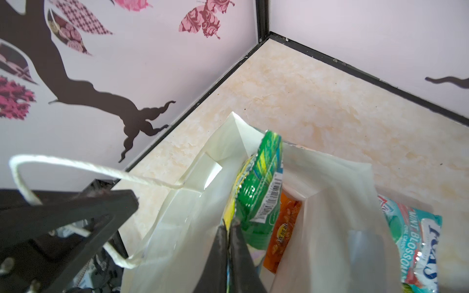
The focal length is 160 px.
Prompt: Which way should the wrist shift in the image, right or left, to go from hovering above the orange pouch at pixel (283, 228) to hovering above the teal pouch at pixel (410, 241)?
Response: right

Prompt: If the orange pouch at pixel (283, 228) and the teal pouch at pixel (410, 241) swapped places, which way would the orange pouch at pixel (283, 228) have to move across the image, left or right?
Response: right

